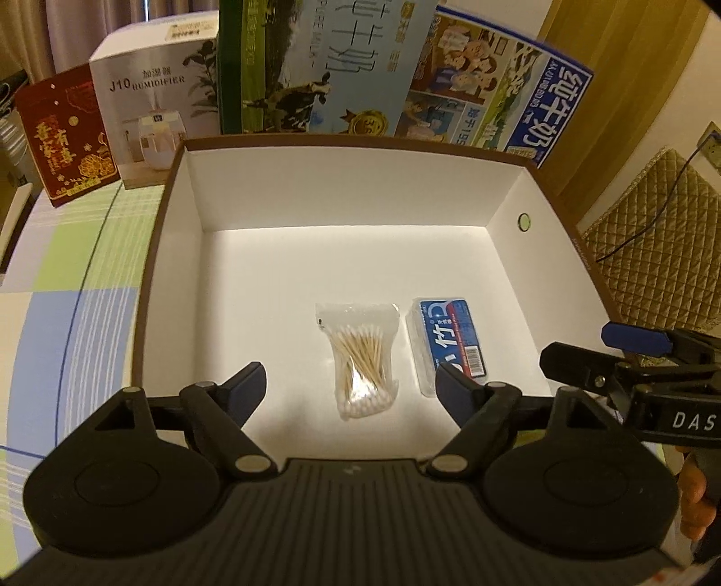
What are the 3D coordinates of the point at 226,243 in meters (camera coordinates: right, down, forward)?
(-0.127, -0.043, 0.322)

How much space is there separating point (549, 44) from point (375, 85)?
1.157ft

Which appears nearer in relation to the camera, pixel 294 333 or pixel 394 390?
pixel 394 390

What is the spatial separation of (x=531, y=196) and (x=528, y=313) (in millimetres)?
127

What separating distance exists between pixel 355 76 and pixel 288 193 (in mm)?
142

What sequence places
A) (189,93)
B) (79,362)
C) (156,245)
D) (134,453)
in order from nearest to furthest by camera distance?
(134,453) → (156,245) → (79,362) → (189,93)

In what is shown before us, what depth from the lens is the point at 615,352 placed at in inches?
8.30

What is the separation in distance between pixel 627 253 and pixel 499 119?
1.886 feet

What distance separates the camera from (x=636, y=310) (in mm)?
620

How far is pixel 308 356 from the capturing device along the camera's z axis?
0.278 m

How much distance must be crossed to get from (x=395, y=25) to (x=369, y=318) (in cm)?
28.1

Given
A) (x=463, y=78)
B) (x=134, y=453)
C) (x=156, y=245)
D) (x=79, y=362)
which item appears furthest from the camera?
(x=463, y=78)

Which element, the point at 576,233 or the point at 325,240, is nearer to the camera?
the point at 576,233

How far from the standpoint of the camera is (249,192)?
0.292 m

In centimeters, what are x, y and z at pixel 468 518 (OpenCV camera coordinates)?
(2.0, 3.9, 4.4)

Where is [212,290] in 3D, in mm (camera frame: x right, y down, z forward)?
(-130, 4, 293)

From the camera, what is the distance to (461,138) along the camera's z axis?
42.9 cm

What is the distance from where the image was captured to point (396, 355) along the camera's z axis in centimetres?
28.8

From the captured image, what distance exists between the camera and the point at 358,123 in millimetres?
351

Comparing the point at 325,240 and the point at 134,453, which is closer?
the point at 134,453

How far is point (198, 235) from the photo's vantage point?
29.7cm

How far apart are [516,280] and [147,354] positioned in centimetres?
35.9

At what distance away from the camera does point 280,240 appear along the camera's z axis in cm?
33.5
